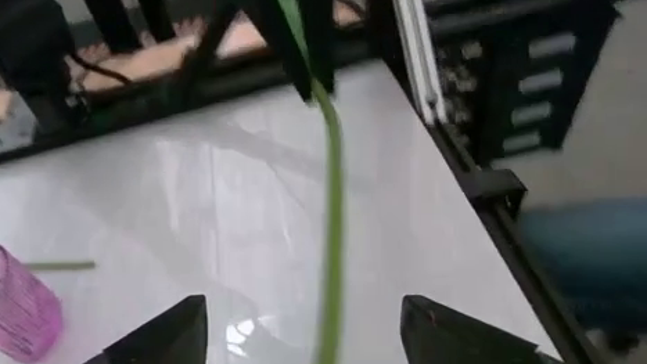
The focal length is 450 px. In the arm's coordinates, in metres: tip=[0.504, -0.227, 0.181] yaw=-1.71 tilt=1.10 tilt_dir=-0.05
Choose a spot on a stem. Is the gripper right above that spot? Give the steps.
Stem: at (333, 277)
Spot straight below the gripper: below the image
Error right in the image ≈ 0.009 m
Error up in the image ≈ 0.140 m
Image right, in the arm's axes = (cos(yaw), sin(yaw)) = (cos(-1.71), sin(-1.71)) = (-0.139, -0.990)
Image up, in the arm's axes = (-sin(yaw), cos(yaw)) = (0.990, -0.139)
Move = error right × image right + error up × image up = 0.009 × (-0.139, -0.990) + 0.140 × (0.990, -0.139) = (0.137, -0.028) m
Target = tip + move = (0.504, -0.227) + (0.137, -0.028) = (0.641, -0.255) m
Distance to move = √(0.137² + (-0.028)²) = 0.140 m
Lined up (within 0.02 m)? 0.140 ≥ 0.02, so no
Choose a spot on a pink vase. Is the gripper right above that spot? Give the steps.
Pink vase: at (0, 302)
Spot straight below the gripper: below the image
Error right in the image ≈ -0.214 m
Error up in the image ≈ 0.117 m
Image right, in the arm's axes = (cos(yaw), sin(yaw)) = (cos(-1.71), sin(-1.71)) = (-0.139, -0.990)
Image up, in the arm's axes = (-sin(yaw), cos(yaw)) = (0.990, -0.139)
Move = error right × image right + error up × image up = -0.214 × (-0.139, -0.990) + 0.117 × (0.990, -0.139) = (0.146, 0.196) m
Target = tip + move = (0.504, -0.227) + (0.146, 0.196) = (0.650, -0.031) m
Distance to move = √(0.146² + 0.196²) = 0.244 m
Lined up (within 0.02 m)? 0.244 ≥ 0.02, so no
